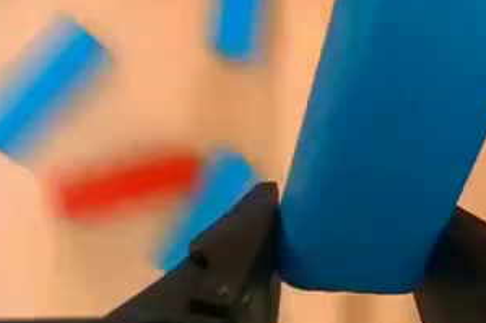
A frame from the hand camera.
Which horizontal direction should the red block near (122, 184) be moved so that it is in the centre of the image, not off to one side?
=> right
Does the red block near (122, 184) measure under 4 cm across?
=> Yep
